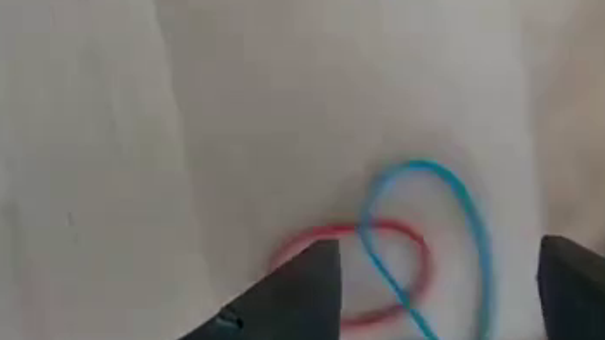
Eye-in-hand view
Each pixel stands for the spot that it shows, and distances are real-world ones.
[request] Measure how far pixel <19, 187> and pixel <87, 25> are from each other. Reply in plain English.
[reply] It's about 4.7 cm.
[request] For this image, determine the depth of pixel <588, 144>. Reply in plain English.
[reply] Roughly 14.9 cm from the viewpoint.
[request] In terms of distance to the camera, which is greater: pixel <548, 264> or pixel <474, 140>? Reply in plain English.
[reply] pixel <474, 140>
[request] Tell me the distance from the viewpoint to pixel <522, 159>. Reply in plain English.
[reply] Somewhere near 15.1 cm.
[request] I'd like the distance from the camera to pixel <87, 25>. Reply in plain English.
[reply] 15.6 cm.
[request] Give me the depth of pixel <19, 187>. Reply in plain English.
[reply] Roughly 16.1 cm from the viewpoint.
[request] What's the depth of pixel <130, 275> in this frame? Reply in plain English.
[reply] Estimated at 16.1 cm.
